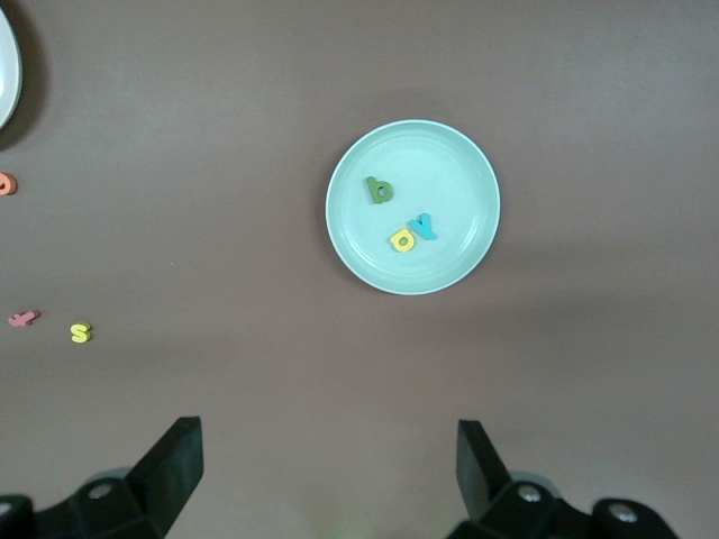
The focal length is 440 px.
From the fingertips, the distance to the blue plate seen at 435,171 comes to 39.3 centimetres.
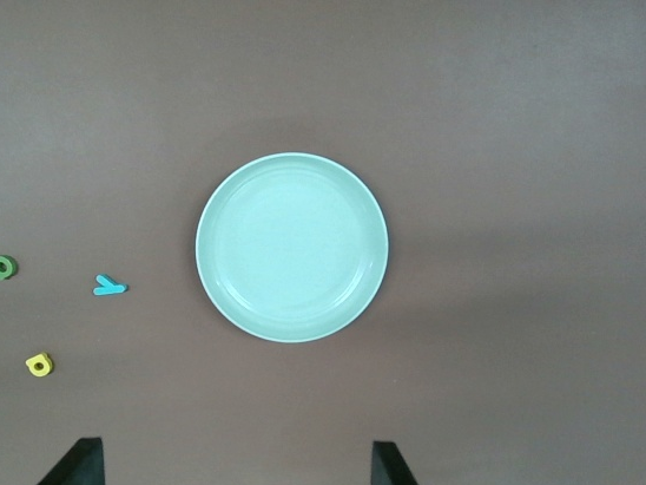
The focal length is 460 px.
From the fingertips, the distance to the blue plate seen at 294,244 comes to 34.4 centimetres.
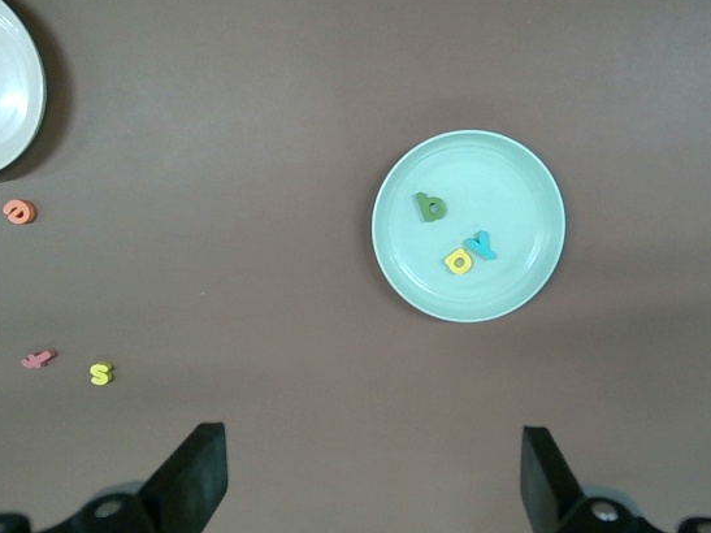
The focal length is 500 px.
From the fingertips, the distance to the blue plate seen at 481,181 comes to 39.7 centimetres.
